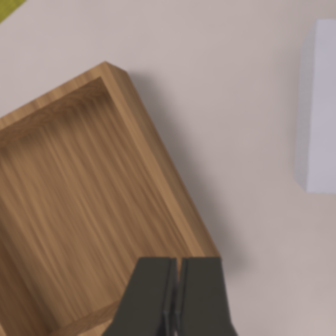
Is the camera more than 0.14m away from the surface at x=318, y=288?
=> Yes.
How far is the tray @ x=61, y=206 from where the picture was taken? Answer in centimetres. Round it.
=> 35cm.
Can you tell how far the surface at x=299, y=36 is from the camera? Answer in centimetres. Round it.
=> 31cm.
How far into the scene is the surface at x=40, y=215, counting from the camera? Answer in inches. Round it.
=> 14in.
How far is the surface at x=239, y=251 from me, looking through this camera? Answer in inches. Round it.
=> 13in.
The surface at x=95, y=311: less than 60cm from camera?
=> Yes.
